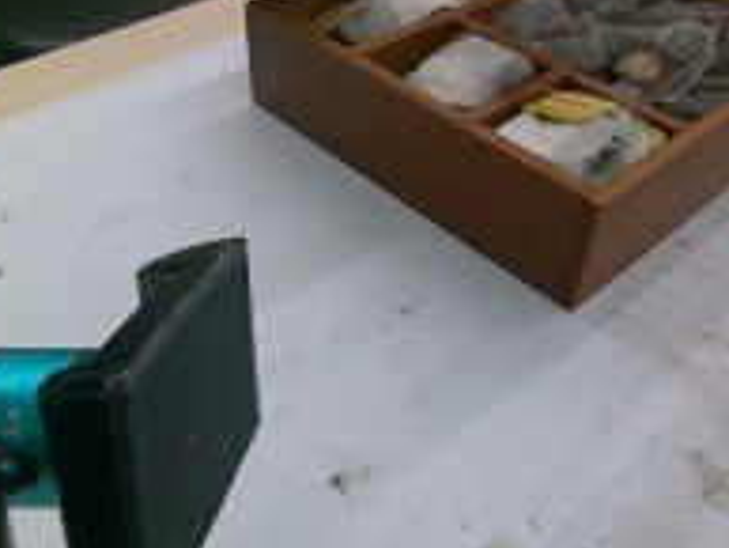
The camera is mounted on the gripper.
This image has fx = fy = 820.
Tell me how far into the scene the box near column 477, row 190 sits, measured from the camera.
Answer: 30.8 cm.
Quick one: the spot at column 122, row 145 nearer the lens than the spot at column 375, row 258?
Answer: Nope.
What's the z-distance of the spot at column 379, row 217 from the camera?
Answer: 34.0 cm.
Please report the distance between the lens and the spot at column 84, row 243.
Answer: 32.5 cm.
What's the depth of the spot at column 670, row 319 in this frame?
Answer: 29.9 cm.
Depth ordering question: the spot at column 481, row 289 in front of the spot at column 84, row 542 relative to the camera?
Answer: Nope.
